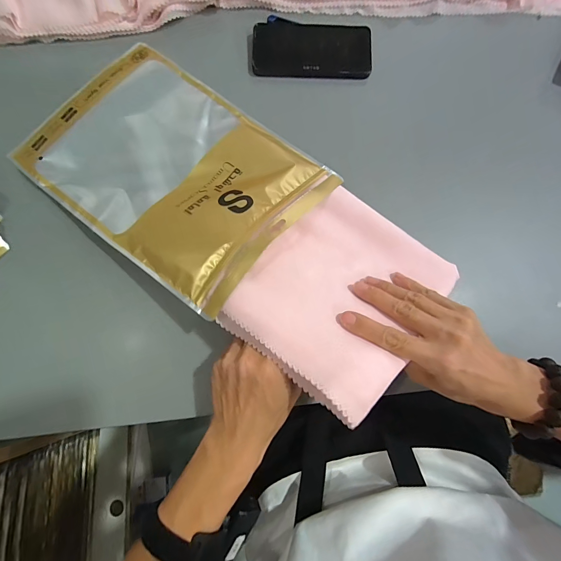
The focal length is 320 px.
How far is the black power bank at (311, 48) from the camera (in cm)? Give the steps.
Endpoints: (251, 47), (371, 50)
Physical size ≈ 16.8 cm
Apparent size = √((371 - 251)² + (50 - 47)²) = 120 px
Depth = focal length · physical size / apparent size = 320 · 16.8 / 120 = 44.8 cm
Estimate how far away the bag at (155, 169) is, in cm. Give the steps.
Endpoints: (75, 93), (267, 245)
Physical size ≈ 29.5 cm
Apparent size = √((267 - 75)² + (245 - 93)²) = 245 px
Depth = focal length · physical size / apparent size = 320 · 29.5 / 245 = 38.5 cm
